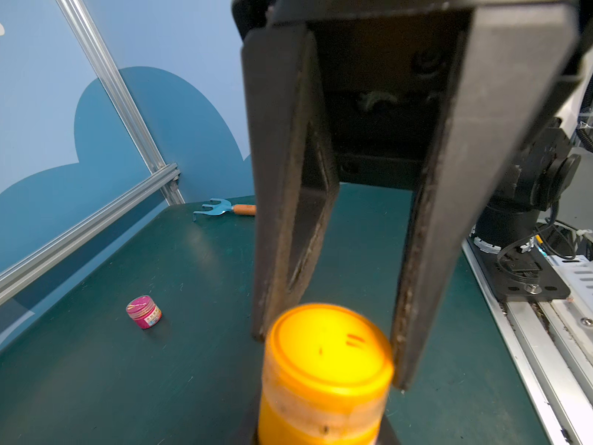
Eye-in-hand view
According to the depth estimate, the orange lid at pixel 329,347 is 6 cm from the camera.
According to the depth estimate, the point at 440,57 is 6 cm from the camera.
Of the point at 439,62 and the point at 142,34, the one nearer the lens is the point at 439,62.
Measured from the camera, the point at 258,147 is 7 cm away.
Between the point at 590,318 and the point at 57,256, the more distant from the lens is the point at 57,256.
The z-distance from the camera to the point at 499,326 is 25 cm.
